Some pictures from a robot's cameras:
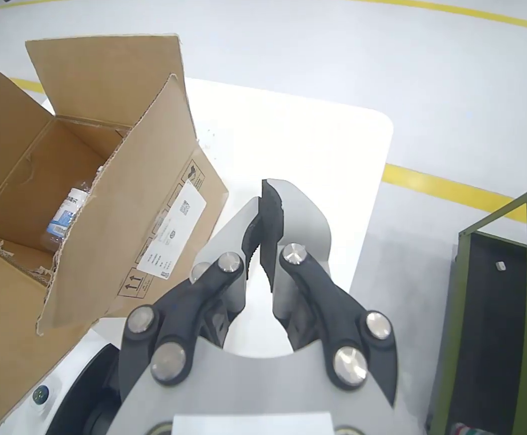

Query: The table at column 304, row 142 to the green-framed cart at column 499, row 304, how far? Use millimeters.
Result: about 865 millimeters
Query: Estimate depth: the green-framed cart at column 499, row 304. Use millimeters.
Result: about 746 millimeters
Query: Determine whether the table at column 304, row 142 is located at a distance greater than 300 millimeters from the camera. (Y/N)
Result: Y
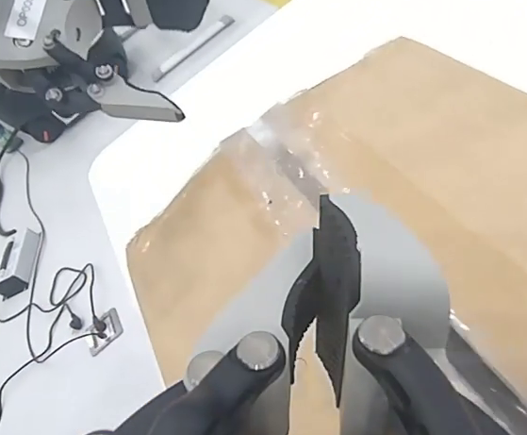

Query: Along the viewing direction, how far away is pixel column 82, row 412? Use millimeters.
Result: about 1244 millimeters
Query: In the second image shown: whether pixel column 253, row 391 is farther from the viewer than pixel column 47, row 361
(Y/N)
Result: N
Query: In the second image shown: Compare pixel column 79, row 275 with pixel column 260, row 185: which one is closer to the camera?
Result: pixel column 260, row 185
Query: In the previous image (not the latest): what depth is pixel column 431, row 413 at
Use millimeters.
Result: about 774 millimeters
